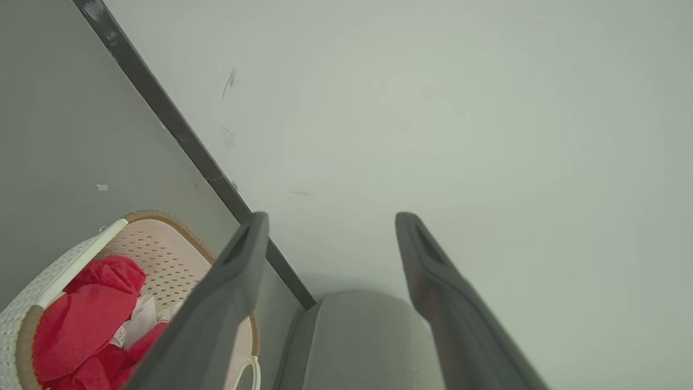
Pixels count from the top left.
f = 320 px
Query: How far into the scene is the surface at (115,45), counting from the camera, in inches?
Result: 19.6 in.
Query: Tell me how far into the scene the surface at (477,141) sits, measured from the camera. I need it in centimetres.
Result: 51.9 cm.
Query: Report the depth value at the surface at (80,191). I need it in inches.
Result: 17.1 in.
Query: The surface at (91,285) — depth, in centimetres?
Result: 32.2 cm.
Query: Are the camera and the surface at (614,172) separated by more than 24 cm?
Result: Yes.
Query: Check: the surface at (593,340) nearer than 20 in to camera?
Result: No.
